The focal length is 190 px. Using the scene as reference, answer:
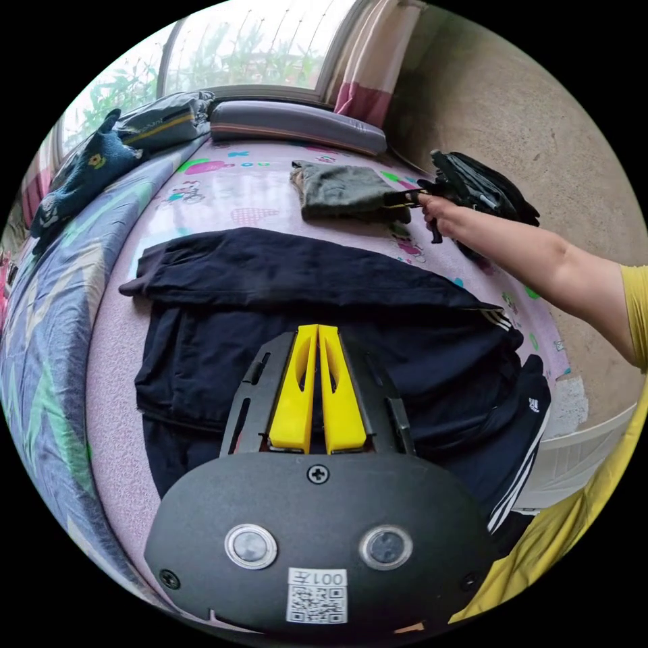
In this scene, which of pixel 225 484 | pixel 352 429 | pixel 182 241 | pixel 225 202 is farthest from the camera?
pixel 225 202

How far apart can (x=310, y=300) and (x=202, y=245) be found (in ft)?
0.725

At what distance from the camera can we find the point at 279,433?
63 millimetres

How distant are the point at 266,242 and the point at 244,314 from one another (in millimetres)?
135

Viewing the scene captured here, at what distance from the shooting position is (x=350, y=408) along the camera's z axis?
0.074m

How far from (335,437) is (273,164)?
83.7 centimetres

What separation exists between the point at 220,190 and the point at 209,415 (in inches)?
22.03

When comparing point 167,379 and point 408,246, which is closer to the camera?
point 167,379

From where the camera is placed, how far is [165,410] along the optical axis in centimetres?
16.9

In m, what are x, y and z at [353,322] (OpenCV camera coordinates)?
(0.040, -0.010, 0.291)

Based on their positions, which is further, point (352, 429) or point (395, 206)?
point (395, 206)

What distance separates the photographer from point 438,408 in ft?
0.887

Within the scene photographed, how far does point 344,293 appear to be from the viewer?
287 mm

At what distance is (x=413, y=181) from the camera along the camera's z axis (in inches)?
36.07

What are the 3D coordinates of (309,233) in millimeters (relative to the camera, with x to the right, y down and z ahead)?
(-39, -209, 384)

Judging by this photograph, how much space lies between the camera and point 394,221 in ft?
1.611

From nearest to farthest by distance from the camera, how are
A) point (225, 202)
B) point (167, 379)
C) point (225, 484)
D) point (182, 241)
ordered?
point (225, 484) → point (167, 379) → point (182, 241) → point (225, 202)

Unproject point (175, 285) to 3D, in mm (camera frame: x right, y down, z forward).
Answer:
(-231, -65, 229)

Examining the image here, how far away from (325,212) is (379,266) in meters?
0.198

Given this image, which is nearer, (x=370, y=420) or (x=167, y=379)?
(x=370, y=420)

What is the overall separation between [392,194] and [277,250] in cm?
32.3

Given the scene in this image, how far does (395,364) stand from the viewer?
281 mm

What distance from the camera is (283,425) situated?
0.066m
